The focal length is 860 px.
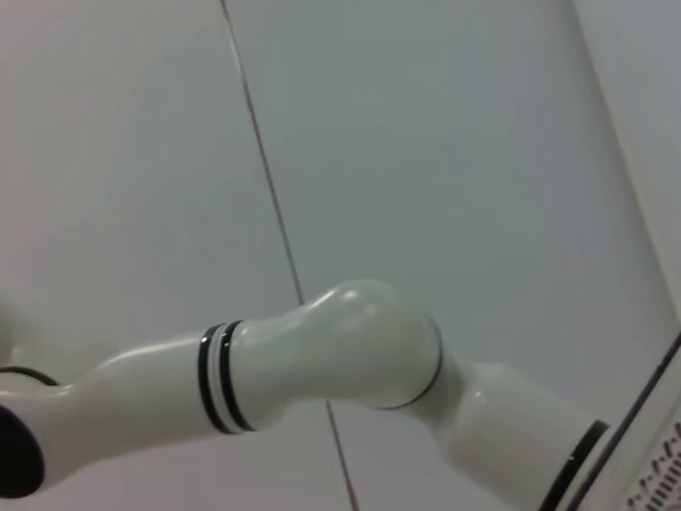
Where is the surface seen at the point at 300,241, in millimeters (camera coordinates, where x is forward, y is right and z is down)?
(914, -42, -15)

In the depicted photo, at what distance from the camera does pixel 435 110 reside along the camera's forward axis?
977 millimetres

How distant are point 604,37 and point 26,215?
0.680 meters

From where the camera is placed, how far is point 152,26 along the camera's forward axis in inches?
36.29

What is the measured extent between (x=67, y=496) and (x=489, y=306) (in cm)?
46.8

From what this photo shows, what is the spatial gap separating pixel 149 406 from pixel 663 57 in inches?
28.11

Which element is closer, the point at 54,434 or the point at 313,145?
the point at 54,434

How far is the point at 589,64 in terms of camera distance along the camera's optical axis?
1038 mm

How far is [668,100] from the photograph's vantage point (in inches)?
37.05

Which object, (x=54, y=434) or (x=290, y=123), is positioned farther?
(x=290, y=123)

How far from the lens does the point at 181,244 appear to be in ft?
2.906

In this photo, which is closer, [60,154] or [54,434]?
[54,434]

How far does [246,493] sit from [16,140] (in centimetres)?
41.8

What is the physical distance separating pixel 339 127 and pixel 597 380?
1.320 ft

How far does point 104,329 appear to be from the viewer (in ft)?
2.802

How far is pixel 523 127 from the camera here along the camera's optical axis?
999 millimetres

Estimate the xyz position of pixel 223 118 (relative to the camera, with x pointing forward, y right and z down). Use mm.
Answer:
(920, -125, -146)

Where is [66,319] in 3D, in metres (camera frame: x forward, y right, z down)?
(0.847, -0.265, 0.062)

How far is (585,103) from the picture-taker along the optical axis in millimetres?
1025

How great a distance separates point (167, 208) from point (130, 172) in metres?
0.052

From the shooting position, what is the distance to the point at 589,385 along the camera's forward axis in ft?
3.137
